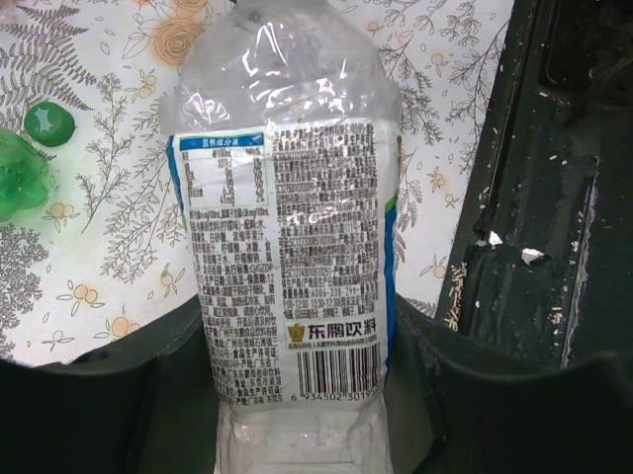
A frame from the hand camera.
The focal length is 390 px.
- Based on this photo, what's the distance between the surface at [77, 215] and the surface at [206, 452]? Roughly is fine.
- 22 centimeters.
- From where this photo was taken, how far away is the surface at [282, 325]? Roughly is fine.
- 9 centimeters.
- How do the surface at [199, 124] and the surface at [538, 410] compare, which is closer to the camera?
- The surface at [538, 410].
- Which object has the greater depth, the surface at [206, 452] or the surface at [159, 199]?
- The surface at [159, 199].
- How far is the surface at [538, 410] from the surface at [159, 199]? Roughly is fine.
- 26 centimeters.
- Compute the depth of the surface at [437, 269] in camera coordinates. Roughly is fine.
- 26 centimeters.
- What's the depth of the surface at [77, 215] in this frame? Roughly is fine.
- 27 centimeters.
